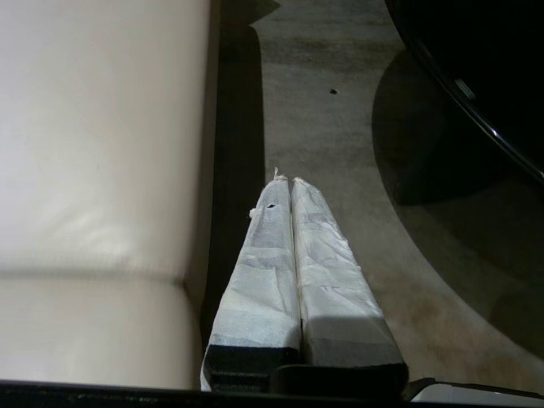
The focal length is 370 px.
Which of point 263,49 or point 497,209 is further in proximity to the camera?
point 263,49

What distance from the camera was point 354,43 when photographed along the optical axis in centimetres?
108.7

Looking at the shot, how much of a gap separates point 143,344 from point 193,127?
201mm

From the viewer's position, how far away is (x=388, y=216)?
2.707 feet

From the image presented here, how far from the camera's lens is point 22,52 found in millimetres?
357

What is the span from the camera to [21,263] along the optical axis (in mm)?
270

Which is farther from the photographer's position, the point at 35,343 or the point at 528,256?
the point at 528,256

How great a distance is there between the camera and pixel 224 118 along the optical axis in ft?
2.96

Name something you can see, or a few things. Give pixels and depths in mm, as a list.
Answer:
- sofa [44, 142]: 316 mm

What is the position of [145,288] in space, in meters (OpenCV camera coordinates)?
(-0.098, 0.065, 0.278)

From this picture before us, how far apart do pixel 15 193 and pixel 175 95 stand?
168mm

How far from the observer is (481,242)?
2.695ft

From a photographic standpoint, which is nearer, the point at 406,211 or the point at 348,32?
the point at 406,211

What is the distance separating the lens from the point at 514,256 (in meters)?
0.81

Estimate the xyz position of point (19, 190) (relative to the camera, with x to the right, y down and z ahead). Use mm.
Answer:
(-210, -11, 294)

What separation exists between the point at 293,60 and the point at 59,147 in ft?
2.73

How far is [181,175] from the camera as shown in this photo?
32.6 cm

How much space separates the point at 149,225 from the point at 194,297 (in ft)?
0.24
